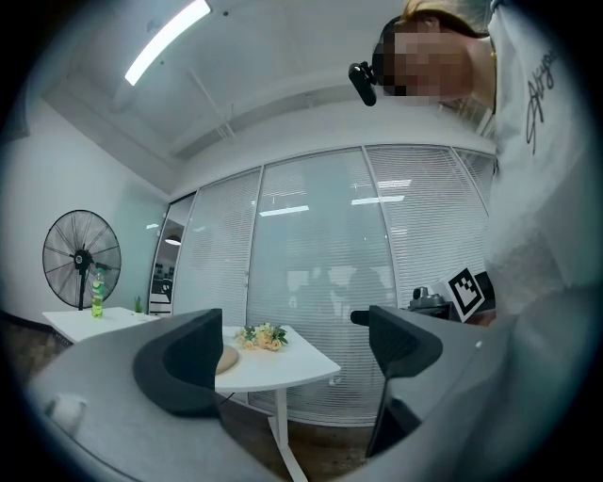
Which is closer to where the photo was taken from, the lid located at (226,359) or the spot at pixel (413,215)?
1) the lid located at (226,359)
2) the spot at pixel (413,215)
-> 1
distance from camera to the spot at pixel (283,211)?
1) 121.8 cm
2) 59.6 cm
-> 1
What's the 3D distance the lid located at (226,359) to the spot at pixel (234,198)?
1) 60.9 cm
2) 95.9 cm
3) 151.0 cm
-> 3
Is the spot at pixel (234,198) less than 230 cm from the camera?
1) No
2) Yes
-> 2
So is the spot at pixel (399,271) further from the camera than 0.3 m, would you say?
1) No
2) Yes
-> 2
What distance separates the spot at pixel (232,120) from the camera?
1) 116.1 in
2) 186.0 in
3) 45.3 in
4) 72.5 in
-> 4
